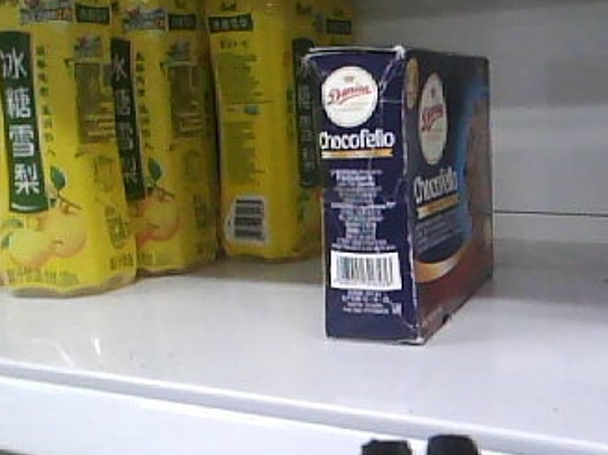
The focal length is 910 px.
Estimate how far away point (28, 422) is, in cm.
36.0
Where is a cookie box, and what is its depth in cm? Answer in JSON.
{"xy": [396, 188], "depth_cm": 36.1}
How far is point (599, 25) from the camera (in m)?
0.578
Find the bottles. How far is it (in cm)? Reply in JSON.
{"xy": [52, 121], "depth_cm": 46.7}
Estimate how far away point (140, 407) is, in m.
0.334
